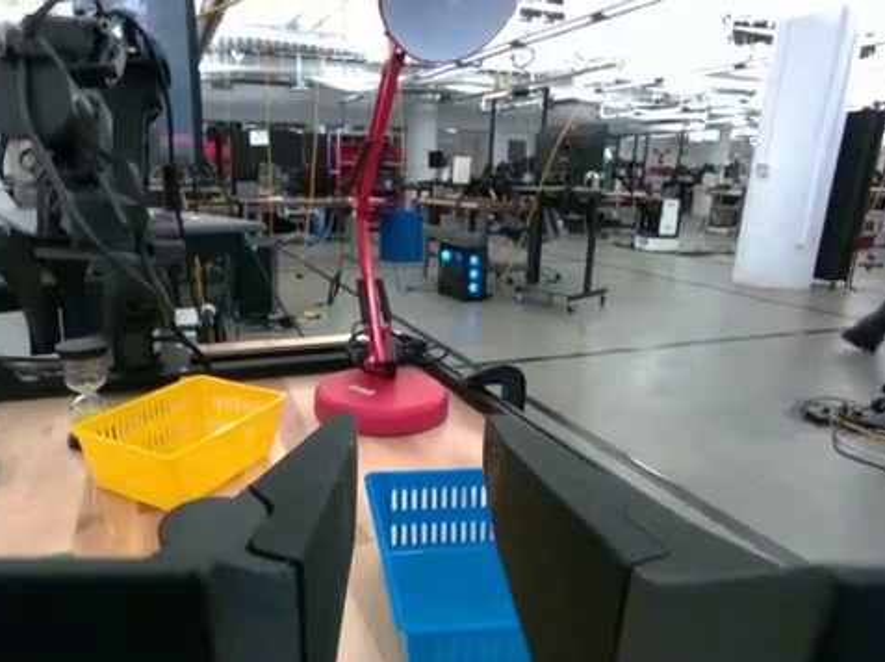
The distance from the gripper fingertips to the blue basket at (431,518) is what?
A: 48 cm B: 33 cm

B

